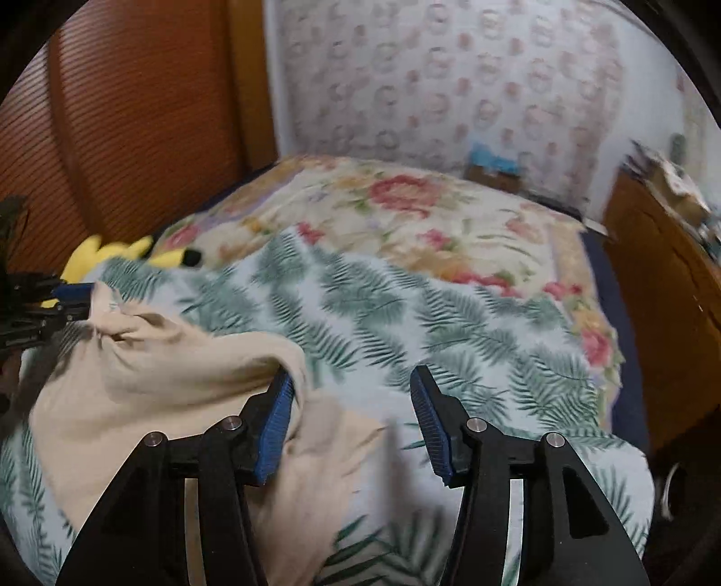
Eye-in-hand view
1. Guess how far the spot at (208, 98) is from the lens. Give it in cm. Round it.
75 cm.
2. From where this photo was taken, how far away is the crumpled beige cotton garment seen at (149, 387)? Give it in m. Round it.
Around 0.11 m.
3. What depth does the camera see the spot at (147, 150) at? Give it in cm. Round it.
I'd say 63 cm.
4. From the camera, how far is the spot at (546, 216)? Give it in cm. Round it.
The depth is 84 cm.
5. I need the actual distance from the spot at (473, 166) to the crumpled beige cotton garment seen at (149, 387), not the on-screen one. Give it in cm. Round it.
Straight line: 164 cm.
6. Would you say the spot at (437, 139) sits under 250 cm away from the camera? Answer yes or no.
Yes.
